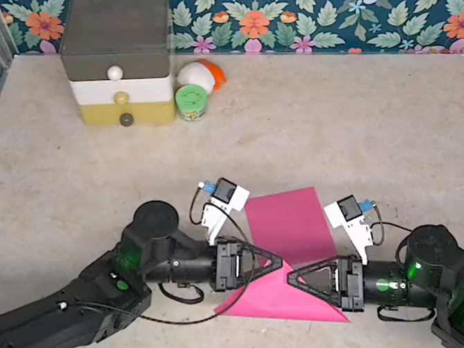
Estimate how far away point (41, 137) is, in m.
1.077
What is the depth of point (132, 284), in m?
0.655
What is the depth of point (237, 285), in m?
0.677
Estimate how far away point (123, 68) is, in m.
0.955
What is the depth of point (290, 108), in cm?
113.1
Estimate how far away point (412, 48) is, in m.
1.257
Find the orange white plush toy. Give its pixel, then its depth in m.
(205, 73), 1.118 m
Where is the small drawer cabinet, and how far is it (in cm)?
(114, 52), 94.9 cm
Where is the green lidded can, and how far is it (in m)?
(193, 100), 1.076 m
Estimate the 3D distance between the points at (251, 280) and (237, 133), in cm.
43.5
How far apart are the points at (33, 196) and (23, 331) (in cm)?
52.1
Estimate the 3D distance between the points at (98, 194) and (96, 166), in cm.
6.7
